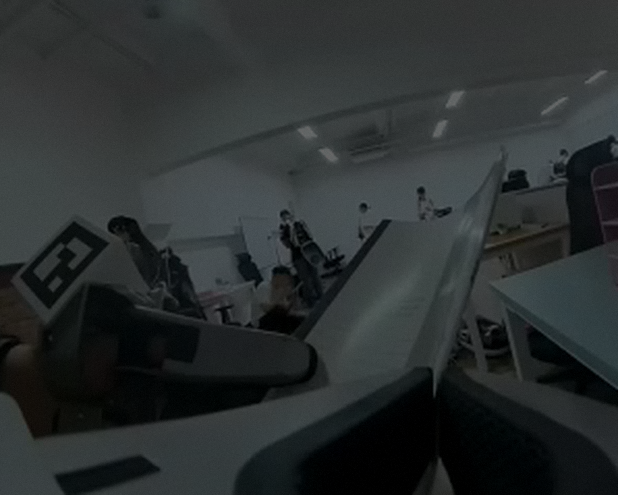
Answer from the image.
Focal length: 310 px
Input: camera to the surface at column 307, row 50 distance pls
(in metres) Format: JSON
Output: {"estimate_m": 2.80}
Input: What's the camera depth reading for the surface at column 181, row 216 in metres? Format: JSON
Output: {"estimate_m": 4.05}
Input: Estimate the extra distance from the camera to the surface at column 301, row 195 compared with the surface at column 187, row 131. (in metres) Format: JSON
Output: {"estimate_m": 2.80}
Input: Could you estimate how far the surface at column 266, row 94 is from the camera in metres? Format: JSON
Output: {"estimate_m": 3.00}
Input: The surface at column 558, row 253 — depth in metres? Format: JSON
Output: {"estimate_m": 1.42}
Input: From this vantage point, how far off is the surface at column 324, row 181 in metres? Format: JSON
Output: {"estimate_m": 5.96}
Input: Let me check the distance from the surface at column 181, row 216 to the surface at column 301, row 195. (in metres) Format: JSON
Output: {"estimate_m": 2.59}
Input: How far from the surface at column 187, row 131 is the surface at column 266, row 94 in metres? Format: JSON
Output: {"estimate_m": 0.95}
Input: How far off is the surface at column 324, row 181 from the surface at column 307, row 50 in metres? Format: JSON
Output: {"estimate_m": 3.24}
